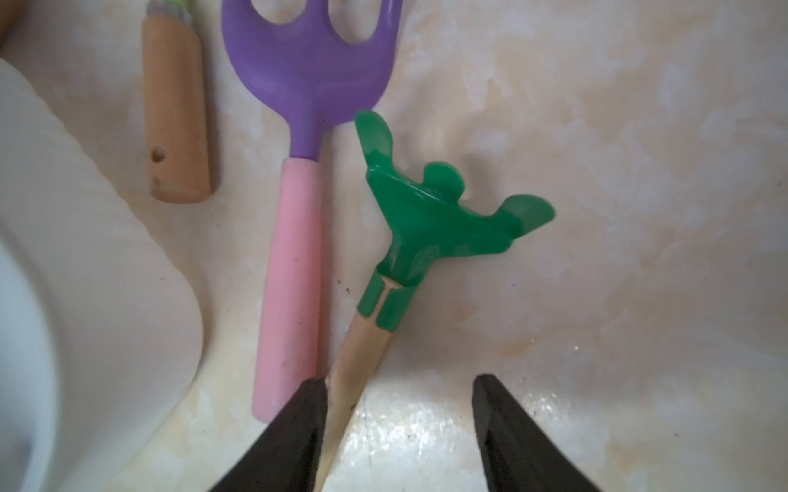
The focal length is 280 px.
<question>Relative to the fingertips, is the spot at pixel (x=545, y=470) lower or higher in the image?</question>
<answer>Lower.</answer>
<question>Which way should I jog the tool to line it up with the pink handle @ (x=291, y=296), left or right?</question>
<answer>Left.</answer>
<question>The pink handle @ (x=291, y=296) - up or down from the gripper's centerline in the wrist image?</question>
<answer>Up.</answer>
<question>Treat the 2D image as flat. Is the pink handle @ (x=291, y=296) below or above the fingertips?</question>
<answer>Above.</answer>
